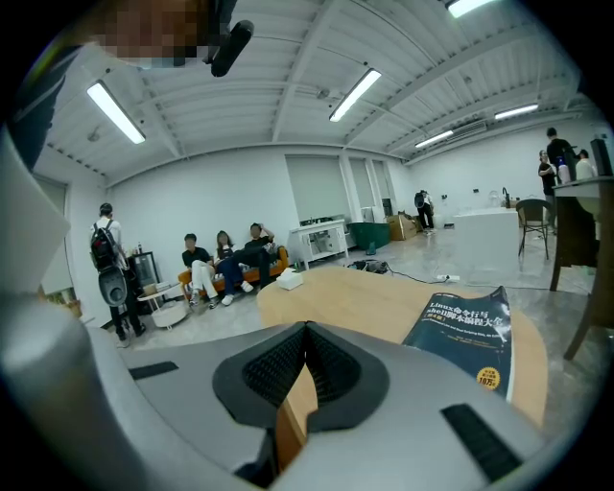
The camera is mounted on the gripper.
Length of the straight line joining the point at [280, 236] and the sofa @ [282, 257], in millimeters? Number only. 742
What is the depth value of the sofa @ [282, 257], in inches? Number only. 89.5
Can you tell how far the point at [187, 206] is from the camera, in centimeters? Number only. 219.6
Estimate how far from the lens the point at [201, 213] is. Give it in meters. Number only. 2.309
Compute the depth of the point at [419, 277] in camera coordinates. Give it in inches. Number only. 50.9
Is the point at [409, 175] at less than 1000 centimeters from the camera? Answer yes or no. Yes.
